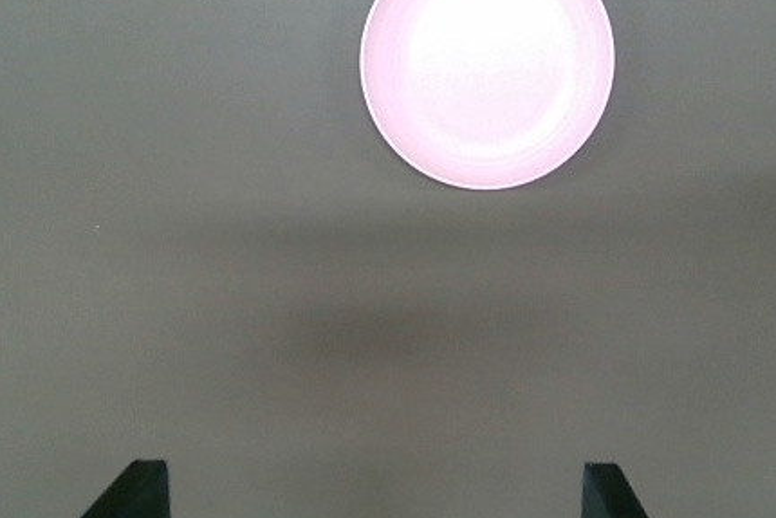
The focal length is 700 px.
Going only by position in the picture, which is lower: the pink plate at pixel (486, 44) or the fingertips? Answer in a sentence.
In the picture, the fingertips appear lower than the pink plate at pixel (486, 44).
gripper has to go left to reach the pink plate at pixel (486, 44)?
No.
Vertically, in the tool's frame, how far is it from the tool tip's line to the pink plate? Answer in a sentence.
Go 16.2 cm up.
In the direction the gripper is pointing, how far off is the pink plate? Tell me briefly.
Approx. 40.9 cm.
